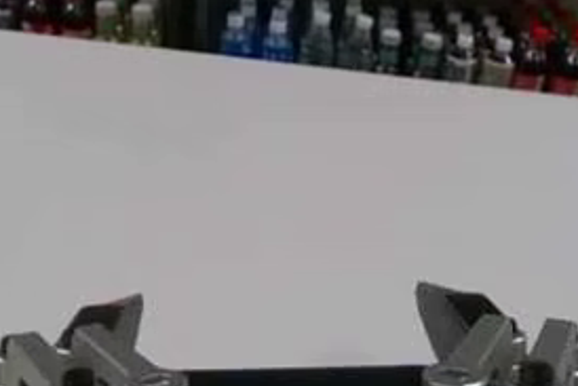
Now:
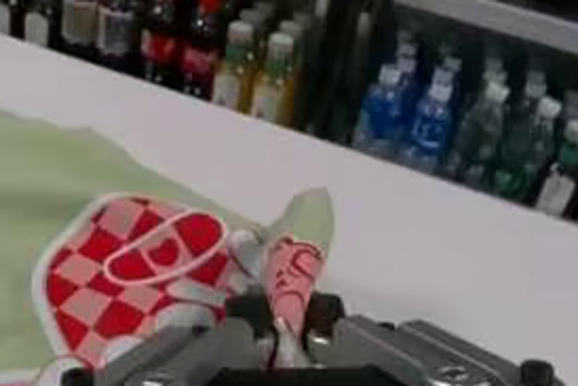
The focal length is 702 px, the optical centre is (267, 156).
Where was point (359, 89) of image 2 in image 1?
[212, 38]
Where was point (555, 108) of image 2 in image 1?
[369, 22]
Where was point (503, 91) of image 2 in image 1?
[326, 16]
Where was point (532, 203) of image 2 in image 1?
hidden
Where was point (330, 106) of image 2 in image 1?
hidden
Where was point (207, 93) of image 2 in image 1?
hidden
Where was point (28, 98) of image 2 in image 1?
out of view
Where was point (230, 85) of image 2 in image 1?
hidden
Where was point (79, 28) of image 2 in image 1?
out of view
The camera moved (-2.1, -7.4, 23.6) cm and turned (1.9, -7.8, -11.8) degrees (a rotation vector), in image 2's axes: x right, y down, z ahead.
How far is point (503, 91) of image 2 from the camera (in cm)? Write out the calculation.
Same point in image 1: (326, 16)
Lens distortion: small
With the camera's turn undone = (326, 16) rotated by (-1.9, 7.8, 11.8) degrees = (448, 62)
Shift in x = 448 - 503 = -55 px
Pixels from centre = 448 - 267 = 181 px
Depth = (focal length * move right - pixels from centre * move ahead) / shift = (702 * (-2.1) - 181 * 23.6) / (-55) = (-1474.2 - 4271.6) / (-55) = -5745.8 / (-55) = 104.5 cm
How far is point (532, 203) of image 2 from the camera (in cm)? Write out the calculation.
Same point in image 1: hidden, so can't triangulate
Depth ~ 111.0 cm
